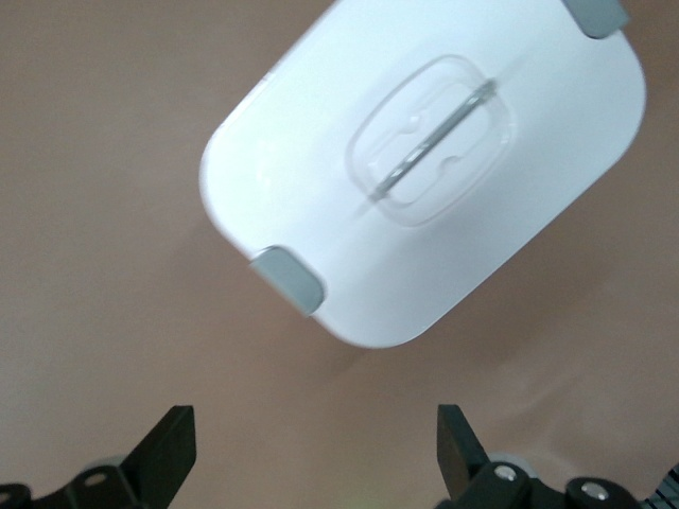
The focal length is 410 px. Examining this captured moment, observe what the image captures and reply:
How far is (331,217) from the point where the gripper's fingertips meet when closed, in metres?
0.186

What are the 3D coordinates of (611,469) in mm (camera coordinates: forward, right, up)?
(627, 414, -324)

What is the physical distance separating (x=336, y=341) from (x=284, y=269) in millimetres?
218

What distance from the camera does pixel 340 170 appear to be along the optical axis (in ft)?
1.030

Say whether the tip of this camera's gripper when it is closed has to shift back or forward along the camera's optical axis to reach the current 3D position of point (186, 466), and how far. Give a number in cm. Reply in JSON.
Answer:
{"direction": "back", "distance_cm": 2.2}

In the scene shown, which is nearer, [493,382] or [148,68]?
[148,68]

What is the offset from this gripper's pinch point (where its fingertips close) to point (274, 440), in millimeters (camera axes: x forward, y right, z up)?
(394, -83, -185)

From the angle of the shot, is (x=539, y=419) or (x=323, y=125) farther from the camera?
(x=539, y=419)

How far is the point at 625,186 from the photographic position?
49.4 cm

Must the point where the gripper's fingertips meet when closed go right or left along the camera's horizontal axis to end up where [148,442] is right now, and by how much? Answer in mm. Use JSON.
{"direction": "left", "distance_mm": 48}

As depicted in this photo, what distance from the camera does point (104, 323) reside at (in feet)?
1.595

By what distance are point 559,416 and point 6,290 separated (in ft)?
2.403

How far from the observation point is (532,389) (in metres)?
0.571

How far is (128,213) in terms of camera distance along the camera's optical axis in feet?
1.481

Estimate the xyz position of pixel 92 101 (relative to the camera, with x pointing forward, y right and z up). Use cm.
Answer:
(41.6, -25.5, 16.1)

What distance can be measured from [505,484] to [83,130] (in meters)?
0.485

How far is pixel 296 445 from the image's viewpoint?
564mm

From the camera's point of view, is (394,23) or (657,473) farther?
(657,473)

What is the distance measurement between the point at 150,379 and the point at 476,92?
0.485 metres

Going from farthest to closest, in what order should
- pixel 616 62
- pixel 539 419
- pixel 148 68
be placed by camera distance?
pixel 539 419, pixel 148 68, pixel 616 62

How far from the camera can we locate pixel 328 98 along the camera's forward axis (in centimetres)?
29.7

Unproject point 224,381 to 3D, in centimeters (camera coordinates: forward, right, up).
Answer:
(52.2, -15.1, -15.6)

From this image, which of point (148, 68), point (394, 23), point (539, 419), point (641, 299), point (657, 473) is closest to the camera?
point (394, 23)

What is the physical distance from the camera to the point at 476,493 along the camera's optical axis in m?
0.097

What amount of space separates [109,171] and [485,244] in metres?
0.389

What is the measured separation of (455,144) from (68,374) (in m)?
0.517

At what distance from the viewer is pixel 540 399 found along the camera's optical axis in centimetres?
57.7
